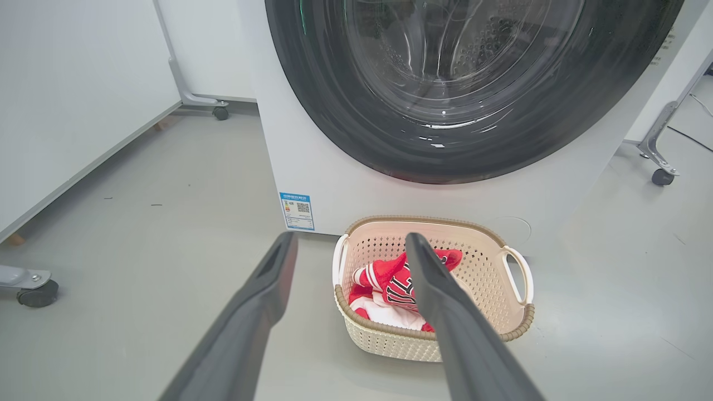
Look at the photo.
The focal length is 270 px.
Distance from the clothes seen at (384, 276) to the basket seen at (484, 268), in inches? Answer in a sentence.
Measured in 3D, the distance from the basket seen at (484, 268) to the clothes seen at (384, 276) is 7.6 in.
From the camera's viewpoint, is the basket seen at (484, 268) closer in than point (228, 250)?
yes
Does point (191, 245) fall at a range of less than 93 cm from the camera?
yes
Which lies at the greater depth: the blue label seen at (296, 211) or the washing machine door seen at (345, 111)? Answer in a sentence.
Of the blue label seen at (296, 211) and the washing machine door seen at (345, 111), the one with the larger depth is the blue label.
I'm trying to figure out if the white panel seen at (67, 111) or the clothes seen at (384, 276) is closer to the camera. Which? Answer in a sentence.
Between the white panel seen at (67, 111) and the clothes seen at (384, 276), the one that comes first in depth is the clothes.
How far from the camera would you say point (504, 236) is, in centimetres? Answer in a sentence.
Seen from the camera, point (504, 236) lies at a depth of 55.1 cm.
